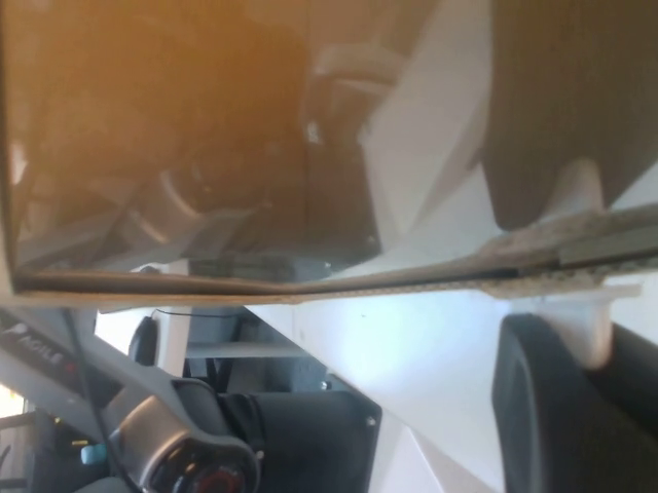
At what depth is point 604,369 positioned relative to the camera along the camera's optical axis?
9.5cm

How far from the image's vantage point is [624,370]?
0.312 ft

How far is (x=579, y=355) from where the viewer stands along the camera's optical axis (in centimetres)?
10.0

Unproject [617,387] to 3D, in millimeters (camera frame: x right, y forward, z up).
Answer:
(43, 91, -20)

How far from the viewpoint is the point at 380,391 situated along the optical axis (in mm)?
434

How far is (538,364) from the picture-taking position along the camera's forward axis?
0.324 feet

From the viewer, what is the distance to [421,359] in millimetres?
394

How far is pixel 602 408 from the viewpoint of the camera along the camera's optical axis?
0.275ft

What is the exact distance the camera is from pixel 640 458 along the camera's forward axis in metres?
0.072

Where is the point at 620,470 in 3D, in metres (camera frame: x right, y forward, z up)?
(0.033, 0.069, -0.024)

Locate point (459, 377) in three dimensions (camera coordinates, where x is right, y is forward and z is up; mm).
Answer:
(80, 360, -72)

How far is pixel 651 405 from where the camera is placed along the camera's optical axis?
8.7cm
